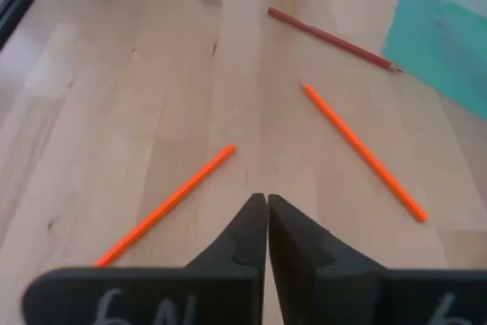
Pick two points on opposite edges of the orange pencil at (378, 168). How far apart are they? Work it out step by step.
Real size ≈ 17.2 cm
Opposite edges: (300, 82), (425, 220)
Size in pixels = sqrt((425 - 300)^2 + (220 - 82)^2) = 186 px
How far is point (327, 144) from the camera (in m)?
0.268
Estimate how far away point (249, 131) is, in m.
0.273
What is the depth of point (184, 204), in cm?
23.4
